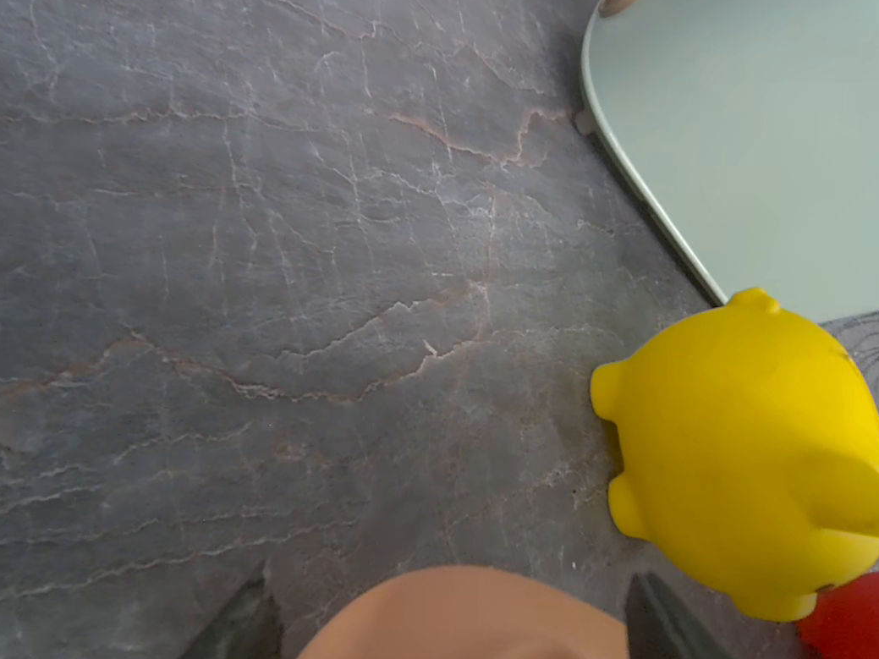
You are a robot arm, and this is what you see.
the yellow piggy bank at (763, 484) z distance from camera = 21 cm
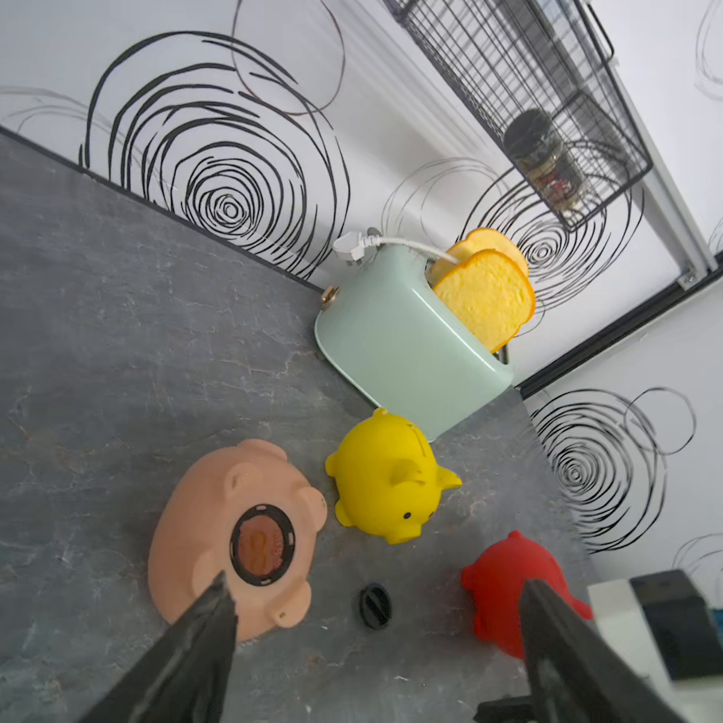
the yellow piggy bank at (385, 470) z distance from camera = 37 cm
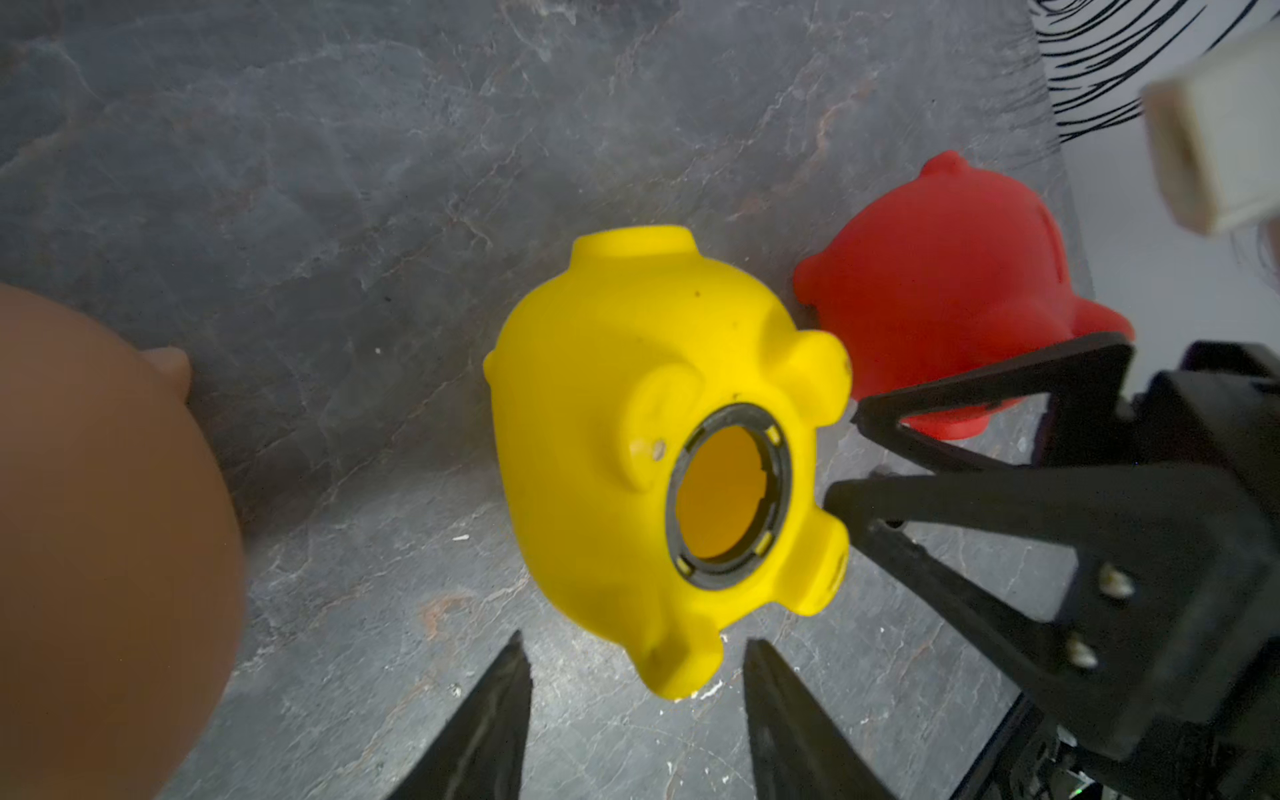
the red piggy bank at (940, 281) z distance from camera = 19 cm
